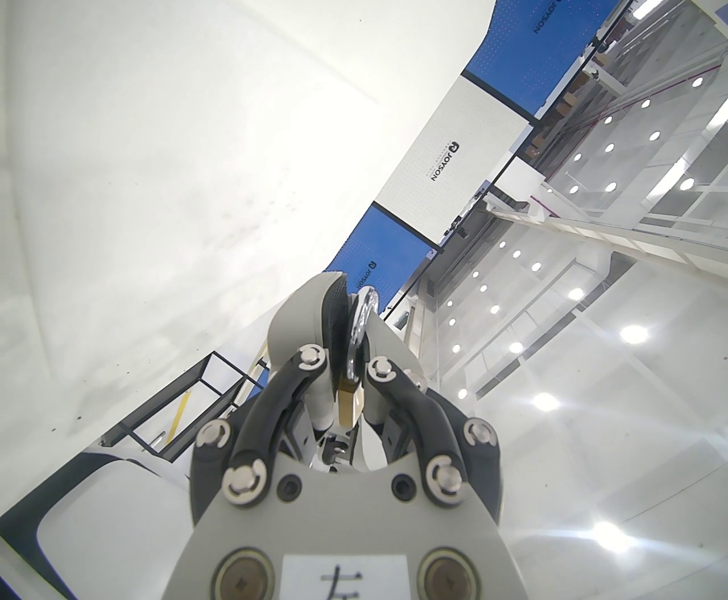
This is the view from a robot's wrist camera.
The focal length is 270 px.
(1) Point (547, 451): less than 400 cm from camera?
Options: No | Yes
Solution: No
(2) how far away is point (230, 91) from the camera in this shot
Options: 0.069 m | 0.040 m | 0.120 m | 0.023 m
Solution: 0.120 m
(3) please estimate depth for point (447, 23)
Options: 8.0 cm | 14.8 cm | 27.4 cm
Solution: 27.4 cm
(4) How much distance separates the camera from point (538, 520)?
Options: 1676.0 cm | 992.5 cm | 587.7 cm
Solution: 587.7 cm
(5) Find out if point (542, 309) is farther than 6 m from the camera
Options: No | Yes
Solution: Yes
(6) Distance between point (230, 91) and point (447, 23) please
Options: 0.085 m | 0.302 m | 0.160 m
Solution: 0.302 m
